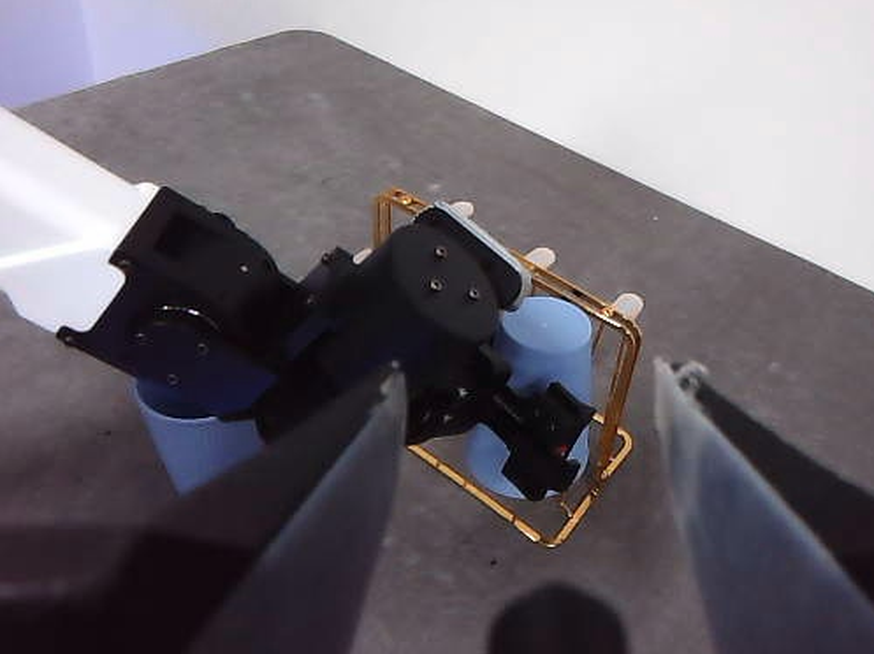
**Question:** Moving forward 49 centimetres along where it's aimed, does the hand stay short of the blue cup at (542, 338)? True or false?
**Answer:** False

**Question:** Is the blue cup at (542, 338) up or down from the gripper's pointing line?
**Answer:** Down

